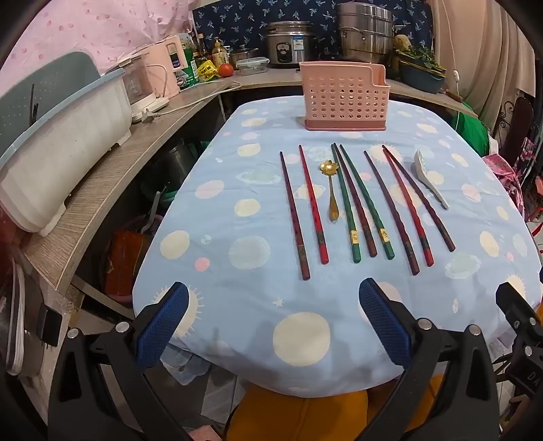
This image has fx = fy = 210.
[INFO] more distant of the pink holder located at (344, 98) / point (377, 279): pink holder located at (344, 98)
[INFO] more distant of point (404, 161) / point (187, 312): point (404, 161)
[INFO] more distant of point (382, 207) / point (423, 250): point (382, 207)
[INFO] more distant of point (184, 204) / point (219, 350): point (184, 204)
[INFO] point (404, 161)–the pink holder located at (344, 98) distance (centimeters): 16.7
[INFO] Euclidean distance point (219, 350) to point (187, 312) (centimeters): 5.4
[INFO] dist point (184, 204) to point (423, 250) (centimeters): 34.2
